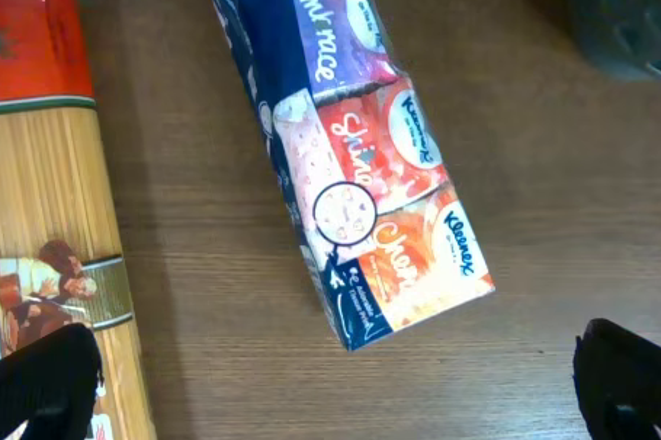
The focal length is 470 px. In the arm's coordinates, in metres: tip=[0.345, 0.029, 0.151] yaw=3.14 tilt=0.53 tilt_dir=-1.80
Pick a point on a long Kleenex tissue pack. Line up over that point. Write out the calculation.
Long Kleenex tissue pack: pixel (387, 238)
Where the gripper would land: (313, 275)
Error right in the picture ~ 0.030 m
Error up in the picture ~ 0.017 m
Picture right, in the arm's axes = (cos(yaw), sin(yaw)) = (cos(3.14), sin(3.14)) = (-1.000, 0.002)
Picture up, in the arm's axes = (-sin(yaw), cos(yaw)) = (-0.002, -1.000)
Move = error right * picture right + error up * picture up = 0.030 * (-1.000, 0.002) + 0.017 * (-0.002, -1.000) = (-0.030, -0.017) m
New position = tip + move = (0.345, 0.029) + (-0.030, -0.017) = (0.315, 0.012) m
Distance to move = sqrt((-0.030)**2 + (-0.017)**2) = 0.034 m
Lined up already (within 0.02 m)? 0.034 >= 0.02, so no
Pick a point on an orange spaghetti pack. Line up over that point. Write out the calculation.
Orange spaghetti pack: pixel (22, 270)
Where the gripper would land: (313, 275)
Error right in the picture ~ -0.128 m
Error up in the picture ~ 0.001 m
Picture right, in the arm's axes = (cos(yaw), sin(yaw)) = (cos(3.14), sin(3.14)) = (-1.000, 0.002)
Picture up, in the arm's axes = (-sin(yaw), cos(yaw)) = (-0.002, -1.000)
Move = error right * picture right + error up * picture up = -0.128 * (-1.000, 0.002) + 0.001 * (-0.002, -1.000) = (0.128, -0.001) m
New position = tip + move = (0.345, 0.029) + (0.128, -0.001) = (0.473, 0.028) m
Distance to move = sqrt(0.128**2 + (-0.001)**2) = 0.128 m
Lined up already (within 0.02 m)? 0.128 >= 0.02, so no
